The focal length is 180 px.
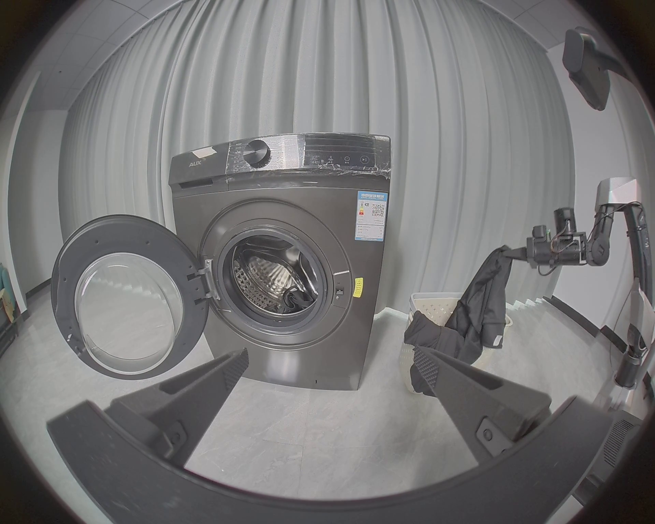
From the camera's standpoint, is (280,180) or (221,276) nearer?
(280,180)

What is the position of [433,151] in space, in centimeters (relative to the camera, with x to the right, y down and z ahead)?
(57.6, -59.5, 77.1)

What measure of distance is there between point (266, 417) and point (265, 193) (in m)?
0.745

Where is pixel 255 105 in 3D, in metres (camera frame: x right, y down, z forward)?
(-0.397, -0.867, 0.743)

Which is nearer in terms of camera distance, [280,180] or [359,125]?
[280,180]

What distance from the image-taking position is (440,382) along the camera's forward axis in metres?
0.068

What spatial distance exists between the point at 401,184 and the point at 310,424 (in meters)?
1.182

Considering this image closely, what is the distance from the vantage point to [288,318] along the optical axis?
1.909ft

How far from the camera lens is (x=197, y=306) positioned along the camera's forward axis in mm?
442

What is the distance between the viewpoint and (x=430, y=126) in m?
0.727

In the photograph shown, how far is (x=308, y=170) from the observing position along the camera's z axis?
1.172 feet

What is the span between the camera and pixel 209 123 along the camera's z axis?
73.0cm

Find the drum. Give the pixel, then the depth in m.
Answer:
[272,280], 0.585 m

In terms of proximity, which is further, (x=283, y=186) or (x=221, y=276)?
(x=221, y=276)

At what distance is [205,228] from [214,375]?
1.592 feet

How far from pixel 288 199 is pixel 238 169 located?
141 millimetres

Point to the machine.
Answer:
(294,252)

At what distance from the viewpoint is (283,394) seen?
1.974ft

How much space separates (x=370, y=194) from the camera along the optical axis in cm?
37.1

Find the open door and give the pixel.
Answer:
(122,297)
